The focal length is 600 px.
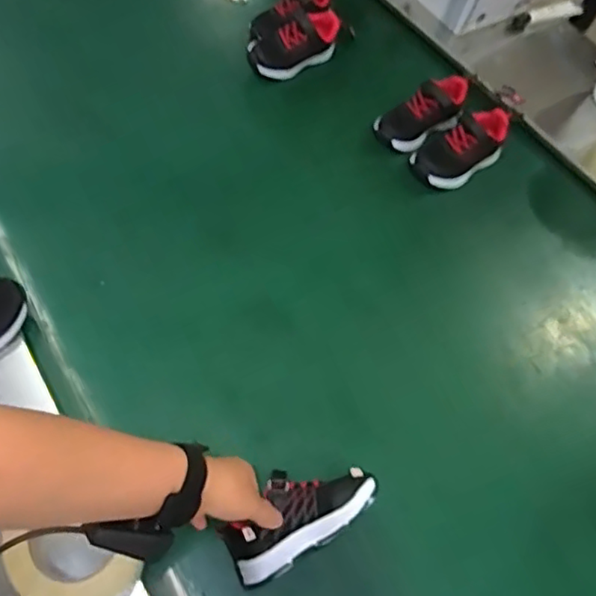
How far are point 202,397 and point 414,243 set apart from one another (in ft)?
1.223

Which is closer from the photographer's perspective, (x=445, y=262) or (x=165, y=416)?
(x=165, y=416)

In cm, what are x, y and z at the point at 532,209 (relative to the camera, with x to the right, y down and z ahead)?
(31.7, -12.8, 89.5)

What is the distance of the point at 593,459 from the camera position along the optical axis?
75.0cm

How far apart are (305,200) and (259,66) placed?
24.3 cm

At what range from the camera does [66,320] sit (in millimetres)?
698

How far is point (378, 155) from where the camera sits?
88.4 cm

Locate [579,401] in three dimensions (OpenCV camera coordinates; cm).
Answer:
(32.1, 11.9, 77.0)

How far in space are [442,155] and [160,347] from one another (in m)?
0.471

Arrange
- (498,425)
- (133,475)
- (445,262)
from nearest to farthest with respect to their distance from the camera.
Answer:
(133,475) < (498,425) < (445,262)

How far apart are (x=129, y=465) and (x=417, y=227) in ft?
1.888

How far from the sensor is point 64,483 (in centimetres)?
35.9

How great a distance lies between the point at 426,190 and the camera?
879 mm

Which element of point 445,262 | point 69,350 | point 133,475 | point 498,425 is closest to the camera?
point 133,475

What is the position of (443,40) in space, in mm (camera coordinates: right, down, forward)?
(237, -443, 1051)

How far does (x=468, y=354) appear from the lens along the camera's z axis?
2.591ft

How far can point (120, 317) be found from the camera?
71.4 centimetres

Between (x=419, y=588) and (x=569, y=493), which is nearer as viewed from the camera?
(x=419, y=588)

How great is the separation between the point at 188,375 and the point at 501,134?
0.556 metres

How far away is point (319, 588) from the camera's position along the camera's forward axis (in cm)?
60.0

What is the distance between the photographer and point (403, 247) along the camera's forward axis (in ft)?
2.784

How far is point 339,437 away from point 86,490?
336mm

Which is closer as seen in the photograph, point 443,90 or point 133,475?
point 133,475
